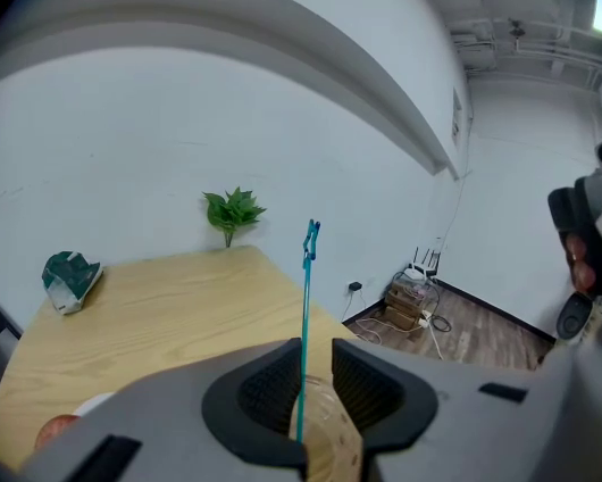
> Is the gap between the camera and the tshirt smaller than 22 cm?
no tshirt visible
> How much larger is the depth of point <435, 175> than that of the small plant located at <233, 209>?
96 cm
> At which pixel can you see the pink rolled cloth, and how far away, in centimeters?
can't see any pink rolled cloth
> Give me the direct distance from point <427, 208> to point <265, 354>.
207 cm
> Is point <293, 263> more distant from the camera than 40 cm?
yes
